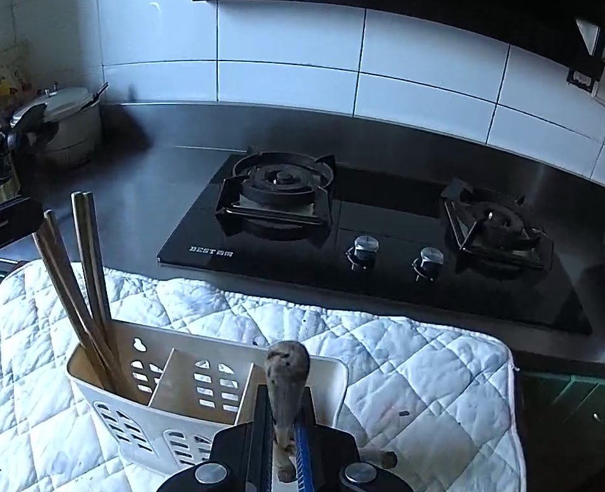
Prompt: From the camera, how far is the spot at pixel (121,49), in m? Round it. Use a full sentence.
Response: The camera sees the spot at pixel (121,49) at a depth of 0.86 m.

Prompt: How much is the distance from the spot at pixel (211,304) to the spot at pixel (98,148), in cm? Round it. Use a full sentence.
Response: The direct distance between the spot at pixel (211,304) and the spot at pixel (98,148) works out to 67 cm.

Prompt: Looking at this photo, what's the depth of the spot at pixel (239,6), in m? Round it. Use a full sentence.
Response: The spot at pixel (239,6) sits 0.78 m from the camera.

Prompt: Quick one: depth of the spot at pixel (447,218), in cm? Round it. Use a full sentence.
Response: The distance between the lens and the spot at pixel (447,218) is 78 cm.

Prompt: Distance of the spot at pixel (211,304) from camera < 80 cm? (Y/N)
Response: Y

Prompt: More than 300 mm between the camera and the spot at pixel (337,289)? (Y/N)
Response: Y

